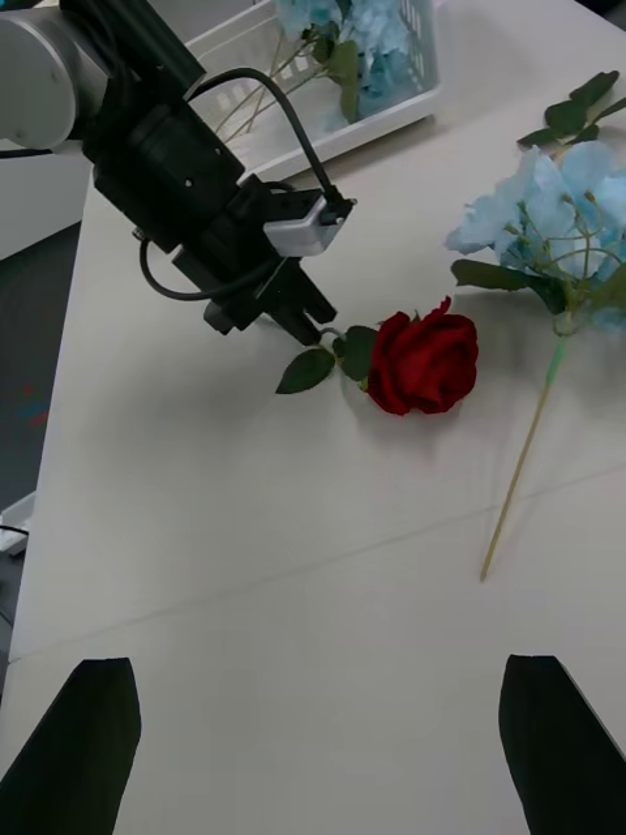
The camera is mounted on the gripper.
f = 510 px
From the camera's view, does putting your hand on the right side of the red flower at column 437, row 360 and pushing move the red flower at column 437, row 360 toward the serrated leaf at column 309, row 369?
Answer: yes
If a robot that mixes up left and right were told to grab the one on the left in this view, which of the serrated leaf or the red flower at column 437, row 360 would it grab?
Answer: the red flower
